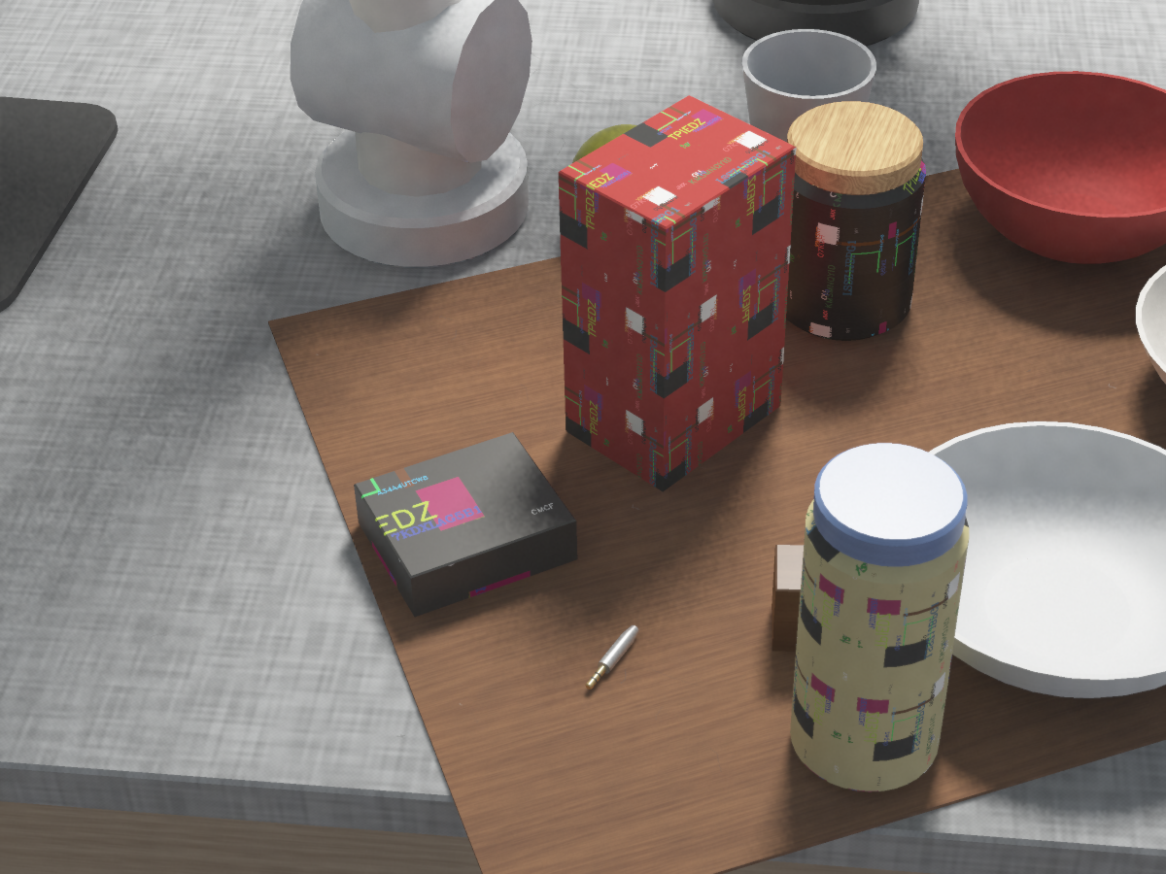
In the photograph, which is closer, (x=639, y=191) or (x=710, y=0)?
(x=639, y=191)

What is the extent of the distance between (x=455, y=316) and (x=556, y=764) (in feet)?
1.085

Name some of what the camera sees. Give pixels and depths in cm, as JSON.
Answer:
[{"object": "box", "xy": [674, 287], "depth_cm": 97.0}, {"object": "plug", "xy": [613, 655], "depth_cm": 95.7}]

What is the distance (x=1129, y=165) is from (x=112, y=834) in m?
1.175

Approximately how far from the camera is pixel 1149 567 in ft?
3.255

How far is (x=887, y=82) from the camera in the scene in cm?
134.6

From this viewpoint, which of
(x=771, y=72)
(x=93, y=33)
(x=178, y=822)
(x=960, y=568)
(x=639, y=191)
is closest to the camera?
(x=960, y=568)

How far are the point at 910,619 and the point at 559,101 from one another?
1.978 ft

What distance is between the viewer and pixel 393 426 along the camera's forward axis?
1.092 m

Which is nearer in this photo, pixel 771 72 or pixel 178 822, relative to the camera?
pixel 771 72

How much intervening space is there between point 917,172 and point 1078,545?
219 millimetres

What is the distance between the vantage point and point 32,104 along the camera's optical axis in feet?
4.344

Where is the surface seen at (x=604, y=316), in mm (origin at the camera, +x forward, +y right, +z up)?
(1010, 11, 59)

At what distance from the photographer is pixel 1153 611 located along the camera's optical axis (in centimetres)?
97.5

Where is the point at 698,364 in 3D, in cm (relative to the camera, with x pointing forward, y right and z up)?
(101.7, 5.6, 3.6)

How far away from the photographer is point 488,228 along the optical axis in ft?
3.924

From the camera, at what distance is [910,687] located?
854 millimetres

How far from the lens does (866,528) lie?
80.7 cm
